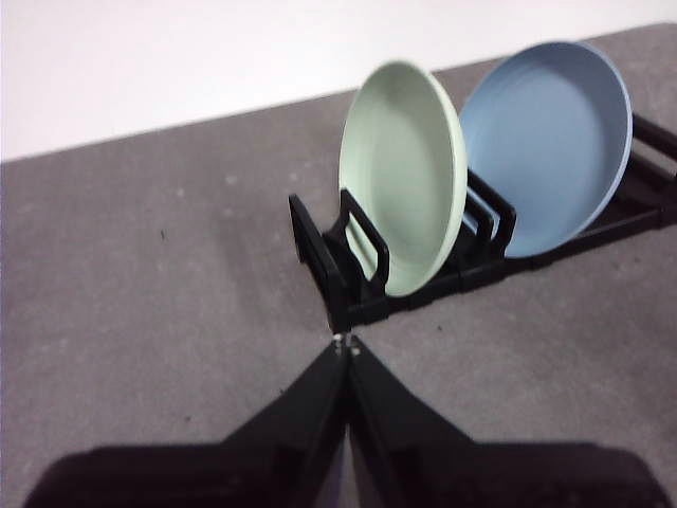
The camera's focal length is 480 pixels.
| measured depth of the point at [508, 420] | 351 mm. |
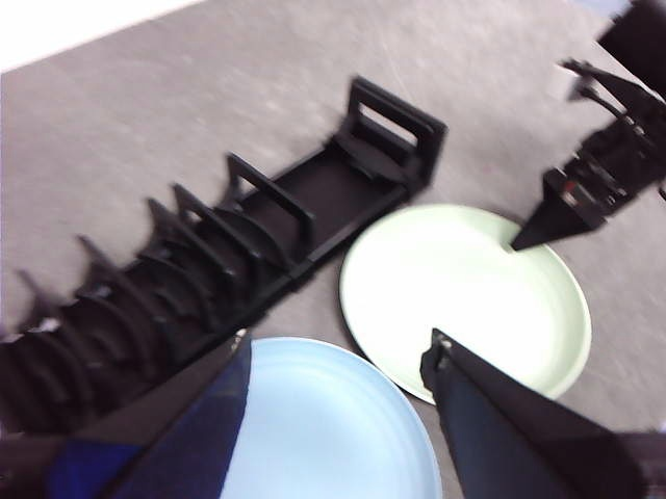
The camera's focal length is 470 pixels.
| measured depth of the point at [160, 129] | 543 mm. |
